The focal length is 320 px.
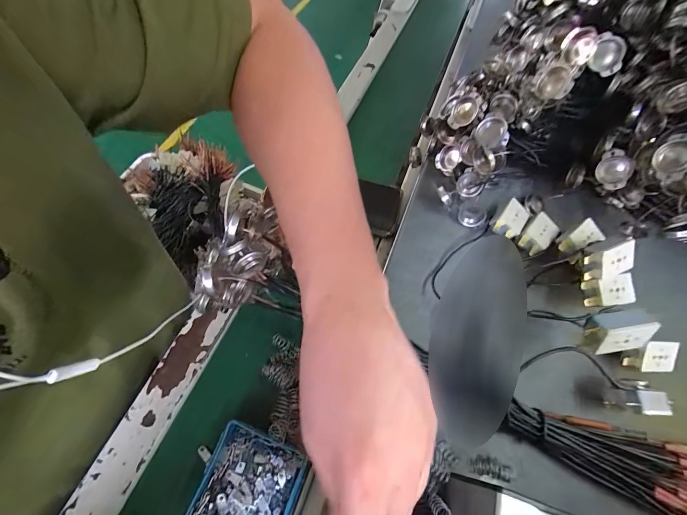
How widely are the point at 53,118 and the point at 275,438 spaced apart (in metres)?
0.26

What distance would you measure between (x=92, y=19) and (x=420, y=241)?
30.6 centimetres

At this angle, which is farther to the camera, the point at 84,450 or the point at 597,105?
the point at 597,105

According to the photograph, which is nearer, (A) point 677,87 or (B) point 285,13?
(B) point 285,13

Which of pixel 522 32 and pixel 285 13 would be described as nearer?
pixel 285 13

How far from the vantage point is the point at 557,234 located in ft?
1.09

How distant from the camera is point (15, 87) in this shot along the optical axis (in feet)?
0.50

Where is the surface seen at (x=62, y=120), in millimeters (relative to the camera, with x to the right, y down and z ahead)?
(-156, -76, 175)

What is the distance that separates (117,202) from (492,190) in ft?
1.26

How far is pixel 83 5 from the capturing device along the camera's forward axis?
0.15 meters

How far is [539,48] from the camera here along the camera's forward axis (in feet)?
1.11

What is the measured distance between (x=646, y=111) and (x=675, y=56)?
63 millimetres

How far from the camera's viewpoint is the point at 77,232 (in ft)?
0.72

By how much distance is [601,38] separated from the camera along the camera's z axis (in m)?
0.31

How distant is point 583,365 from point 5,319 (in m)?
0.43

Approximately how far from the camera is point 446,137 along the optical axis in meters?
0.36

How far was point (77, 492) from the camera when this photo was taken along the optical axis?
9.66 inches

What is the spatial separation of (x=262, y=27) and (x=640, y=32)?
0.44 meters

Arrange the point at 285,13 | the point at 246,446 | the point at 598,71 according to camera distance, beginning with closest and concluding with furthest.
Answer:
1. the point at 285,13
2. the point at 246,446
3. the point at 598,71

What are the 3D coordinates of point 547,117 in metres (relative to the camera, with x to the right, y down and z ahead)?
(0.243, -0.166, 0.375)

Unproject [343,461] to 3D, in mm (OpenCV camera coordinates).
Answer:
(0, 93, 144)

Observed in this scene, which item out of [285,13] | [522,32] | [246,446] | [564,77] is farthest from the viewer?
[522,32]

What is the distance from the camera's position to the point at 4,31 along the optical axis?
13.8 centimetres
